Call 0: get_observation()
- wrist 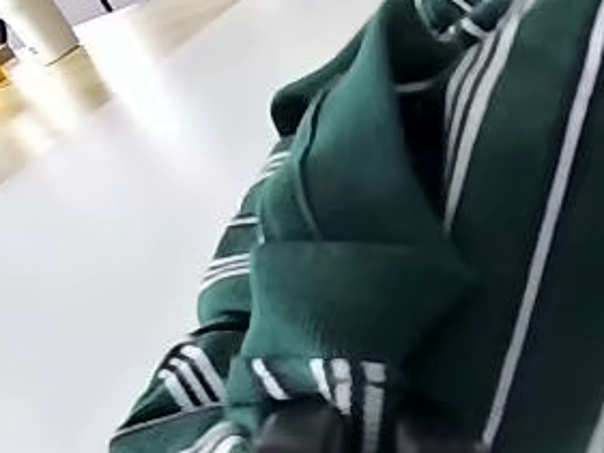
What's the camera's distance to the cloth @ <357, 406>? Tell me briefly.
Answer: It's roughly 8.8 centimeters from the lens.
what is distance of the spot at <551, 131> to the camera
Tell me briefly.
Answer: About 10.3 centimeters.
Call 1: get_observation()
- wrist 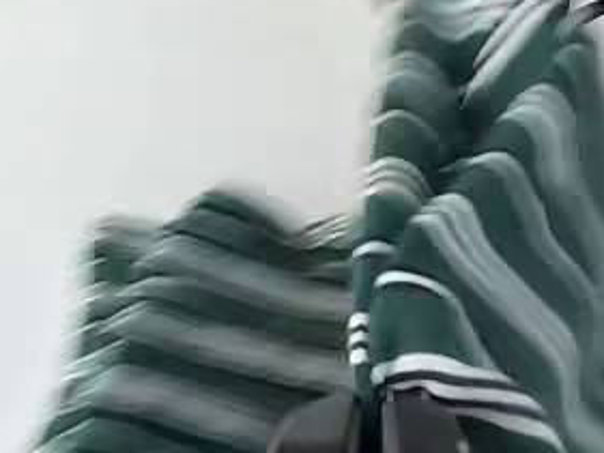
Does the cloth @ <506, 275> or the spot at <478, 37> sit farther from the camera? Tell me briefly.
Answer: My answer is the spot at <478, 37>.
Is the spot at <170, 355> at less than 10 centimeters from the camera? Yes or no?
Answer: No.
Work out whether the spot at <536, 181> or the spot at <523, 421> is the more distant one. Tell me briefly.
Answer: The more distant is the spot at <536, 181>.
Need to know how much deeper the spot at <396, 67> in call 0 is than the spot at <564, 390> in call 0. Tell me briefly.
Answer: That's about 2.1 centimeters.
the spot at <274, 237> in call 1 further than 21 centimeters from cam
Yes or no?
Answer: Yes.
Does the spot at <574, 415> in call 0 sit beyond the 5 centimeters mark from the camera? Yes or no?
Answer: Yes.
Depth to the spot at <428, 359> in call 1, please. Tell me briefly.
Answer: That's 9.2 centimeters.
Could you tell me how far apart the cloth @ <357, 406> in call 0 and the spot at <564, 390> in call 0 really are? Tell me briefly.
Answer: 3.4 centimeters or so.
